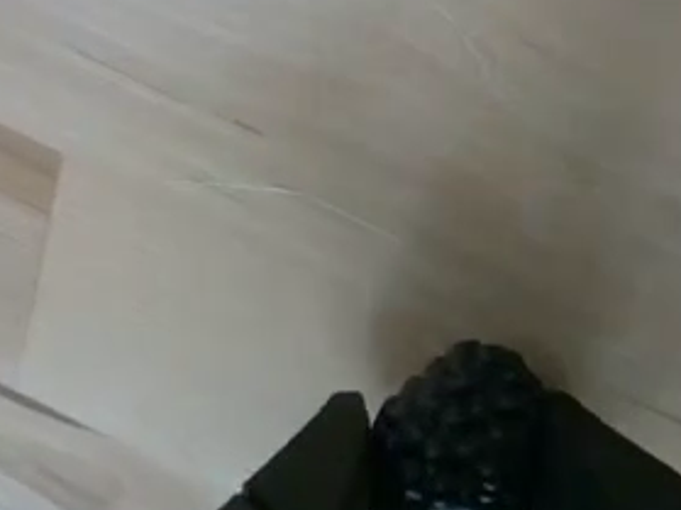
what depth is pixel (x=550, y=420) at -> ~9.2 cm
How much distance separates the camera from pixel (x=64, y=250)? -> ~12.0 cm
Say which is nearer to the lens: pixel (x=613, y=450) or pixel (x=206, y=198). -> pixel (x=613, y=450)
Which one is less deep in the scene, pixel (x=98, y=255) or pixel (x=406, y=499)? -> pixel (x=406, y=499)
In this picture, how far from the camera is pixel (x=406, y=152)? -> ~9.9 cm
